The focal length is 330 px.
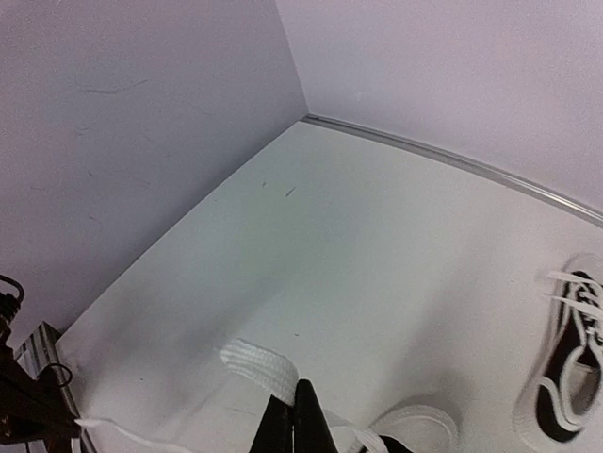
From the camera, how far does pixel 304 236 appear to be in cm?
48.7

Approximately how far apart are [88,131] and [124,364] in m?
0.37

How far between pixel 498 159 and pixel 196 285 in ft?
1.79

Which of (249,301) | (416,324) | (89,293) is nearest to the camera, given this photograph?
(416,324)

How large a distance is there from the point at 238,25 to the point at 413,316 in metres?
0.60

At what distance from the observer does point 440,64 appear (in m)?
0.45

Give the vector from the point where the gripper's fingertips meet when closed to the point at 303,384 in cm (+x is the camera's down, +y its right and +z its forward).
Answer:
(-0.5, 0.0, -0.5)

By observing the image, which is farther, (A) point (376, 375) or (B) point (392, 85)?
(B) point (392, 85)

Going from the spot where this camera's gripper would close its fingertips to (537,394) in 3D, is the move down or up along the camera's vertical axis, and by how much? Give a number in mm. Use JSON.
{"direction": "down", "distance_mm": 104}

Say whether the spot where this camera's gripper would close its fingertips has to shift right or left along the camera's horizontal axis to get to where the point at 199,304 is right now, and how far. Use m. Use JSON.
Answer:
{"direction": "left", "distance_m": 0.142}

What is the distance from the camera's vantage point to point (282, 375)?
88 mm

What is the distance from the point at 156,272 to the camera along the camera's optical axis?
20.53 inches

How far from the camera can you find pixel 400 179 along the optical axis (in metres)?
0.51

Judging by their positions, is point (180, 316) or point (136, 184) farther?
point (136, 184)

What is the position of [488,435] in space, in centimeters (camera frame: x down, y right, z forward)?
(21.1, 19.7, 24.2)

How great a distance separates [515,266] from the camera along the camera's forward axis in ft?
1.16

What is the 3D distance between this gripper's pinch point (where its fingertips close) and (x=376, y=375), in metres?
0.27

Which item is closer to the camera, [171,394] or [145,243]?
[171,394]

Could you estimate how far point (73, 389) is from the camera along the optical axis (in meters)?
0.40

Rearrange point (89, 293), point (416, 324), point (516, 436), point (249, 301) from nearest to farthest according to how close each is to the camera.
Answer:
point (516, 436) → point (416, 324) → point (249, 301) → point (89, 293)

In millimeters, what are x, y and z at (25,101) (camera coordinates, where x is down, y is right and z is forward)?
(-188, -402, 344)

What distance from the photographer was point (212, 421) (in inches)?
13.07

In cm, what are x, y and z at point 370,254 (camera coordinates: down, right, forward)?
(3.7, 10.4, 43.4)

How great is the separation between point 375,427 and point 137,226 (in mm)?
518

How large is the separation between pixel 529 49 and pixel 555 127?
0.12 meters

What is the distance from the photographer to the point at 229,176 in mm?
691

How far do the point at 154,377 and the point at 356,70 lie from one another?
63.6cm
